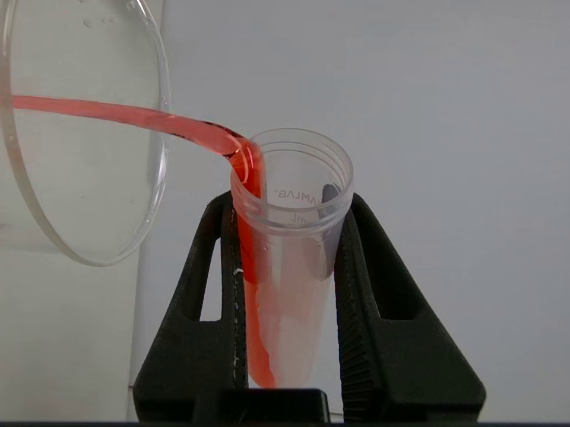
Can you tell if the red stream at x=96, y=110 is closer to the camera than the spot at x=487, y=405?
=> Yes
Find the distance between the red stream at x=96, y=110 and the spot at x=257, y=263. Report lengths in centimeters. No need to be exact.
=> ~20 cm
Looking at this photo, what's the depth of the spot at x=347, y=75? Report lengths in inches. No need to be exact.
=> The spot at x=347, y=75 sits about 15 in away.
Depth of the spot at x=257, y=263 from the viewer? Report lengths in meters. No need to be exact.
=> Approximately 0.15 m.
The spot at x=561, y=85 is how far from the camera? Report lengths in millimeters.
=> I'd estimate 359 mm.
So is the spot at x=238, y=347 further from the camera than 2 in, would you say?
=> Yes
